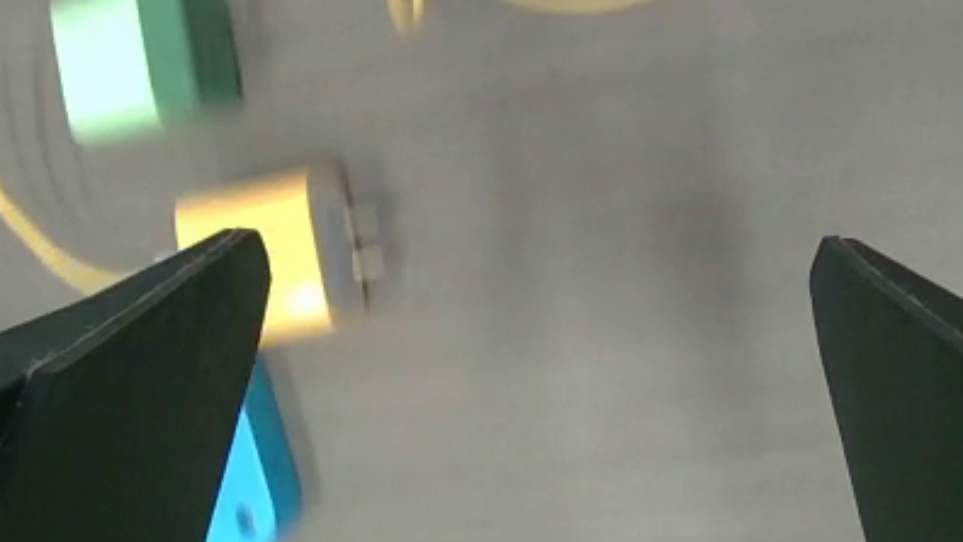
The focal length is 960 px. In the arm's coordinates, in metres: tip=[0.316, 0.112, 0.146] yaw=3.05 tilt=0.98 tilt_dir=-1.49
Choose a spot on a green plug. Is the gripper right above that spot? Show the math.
Green plug: pixel (139, 49)
Where the gripper would land: (650, 249)
Offset right in the picture ≈ -0.148 m
Offset up in the picture ≈ 0.058 m
Picture right, in the arm's axes = (cos(yaw), sin(yaw)) = (cos(3.05), sin(3.05)) = (-0.996, 0.091)
Picture up, in the arm's axes = (-sin(yaw), cos(yaw)) = (-0.091, -0.996)
Move = offset right * picture right + offset up * picture up = -0.148 * (-0.996, 0.091) + 0.058 * (-0.091, -0.996) = (0.142, -0.071) m
Target = tip + move = (0.316, 0.112) + (0.142, -0.071) = (0.458, 0.041) m
Distance to move = sqrt(0.142^2 + (-0.071)^2) = 0.159 m
Lined up (within 0.02 m)? 0.159 >= 0.02, so no
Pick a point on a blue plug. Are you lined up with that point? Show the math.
Blue plug: pixel (249, 504)
Where the gripper would land: (650, 249)
Offset right in the picture ≈ -0.116 m
Offset up in the picture ≈ -0.077 m
Picture right, in the arm's axes = (cos(yaw), sin(yaw)) = (cos(3.05), sin(3.05)) = (-0.996, 0.091)
Picture up, in the arm's axes = (-sin(yaw), cos(yaw)) = (-0.091, -0.996)
Move = offset right * picture right + offset up * picture up = -0.116 * (-0.996, 0.091) + (-0.077) * (-0.091, -0.996) = (0.123, 0.066) m
Target = tip + move = (0.316, 0.112) + (0.123, 0.066) = (0.439, 0.178) m
Distance to move = sqrt(0.123^2 + 0.066^2) = 0.140 m
Lined up (within 0.02 m)? 0.140 >= 0.02, so no
